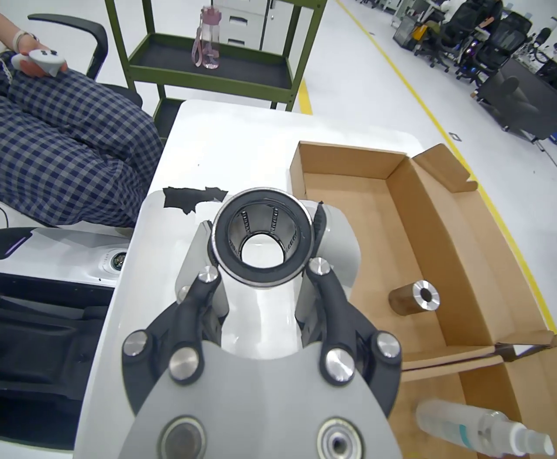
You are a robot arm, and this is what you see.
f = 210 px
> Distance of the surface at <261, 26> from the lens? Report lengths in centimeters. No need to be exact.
144 centimeters
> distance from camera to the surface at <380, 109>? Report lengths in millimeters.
1862 millimeters
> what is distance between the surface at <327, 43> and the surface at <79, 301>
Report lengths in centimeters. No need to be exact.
342 centimeters
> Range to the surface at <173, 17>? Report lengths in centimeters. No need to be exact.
211 centimeters
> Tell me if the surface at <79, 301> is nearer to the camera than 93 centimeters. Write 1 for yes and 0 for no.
1
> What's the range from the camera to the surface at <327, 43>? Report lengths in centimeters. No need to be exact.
251 centimeters
